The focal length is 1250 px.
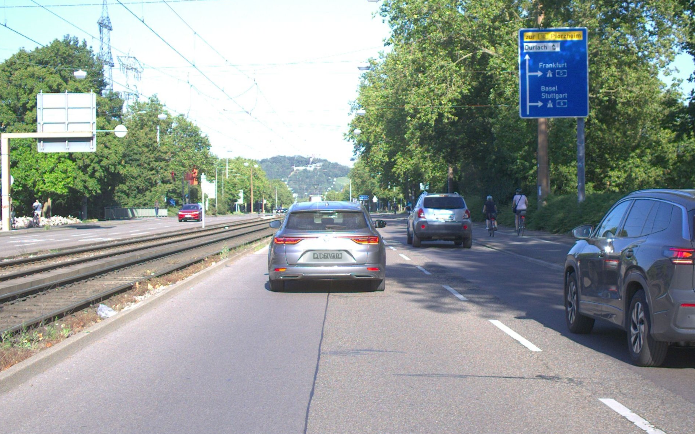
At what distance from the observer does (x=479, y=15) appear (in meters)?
60.8

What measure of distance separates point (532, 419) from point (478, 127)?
208 ft

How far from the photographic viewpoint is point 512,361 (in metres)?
11.7

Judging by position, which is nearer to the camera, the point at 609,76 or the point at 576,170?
the point at 609,76

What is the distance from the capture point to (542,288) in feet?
69.5

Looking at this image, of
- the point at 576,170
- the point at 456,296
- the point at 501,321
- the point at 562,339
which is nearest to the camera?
the point at 562,339

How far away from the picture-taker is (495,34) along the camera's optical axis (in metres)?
58.8

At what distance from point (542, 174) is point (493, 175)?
7.13m

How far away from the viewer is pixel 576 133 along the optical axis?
58285 millimetres

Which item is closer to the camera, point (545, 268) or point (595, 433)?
point (595, 433)

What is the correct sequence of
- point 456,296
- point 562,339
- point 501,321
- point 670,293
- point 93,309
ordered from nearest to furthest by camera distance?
point 670,293 → point 562,339 → point 501,321 → point 93,309 → point 456,296

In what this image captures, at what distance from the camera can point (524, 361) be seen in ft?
38.7

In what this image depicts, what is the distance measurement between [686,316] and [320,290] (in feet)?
32.5

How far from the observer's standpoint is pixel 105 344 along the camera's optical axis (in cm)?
1266

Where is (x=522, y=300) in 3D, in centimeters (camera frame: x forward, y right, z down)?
(1862, 260, 124)

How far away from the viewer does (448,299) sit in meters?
18.4

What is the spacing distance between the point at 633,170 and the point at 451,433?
54.3 metres

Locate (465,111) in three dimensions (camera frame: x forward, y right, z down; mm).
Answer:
(72545, 6819, -6106)

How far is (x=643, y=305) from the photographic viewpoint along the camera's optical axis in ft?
37.9

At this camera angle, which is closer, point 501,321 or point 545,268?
point 501,321

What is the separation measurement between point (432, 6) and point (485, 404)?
47.9 meters

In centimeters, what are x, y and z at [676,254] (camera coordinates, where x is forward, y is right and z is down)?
(1072, 282, 32)

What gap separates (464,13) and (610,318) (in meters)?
45.6
